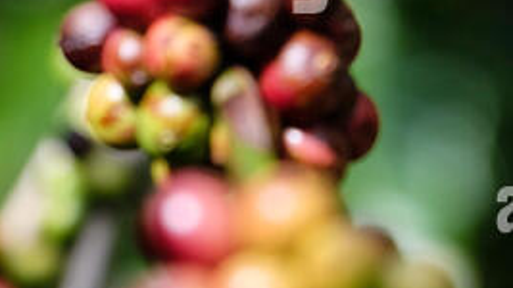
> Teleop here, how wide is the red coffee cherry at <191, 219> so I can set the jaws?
1.3 centimetres
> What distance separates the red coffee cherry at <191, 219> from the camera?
23.9 centimetres
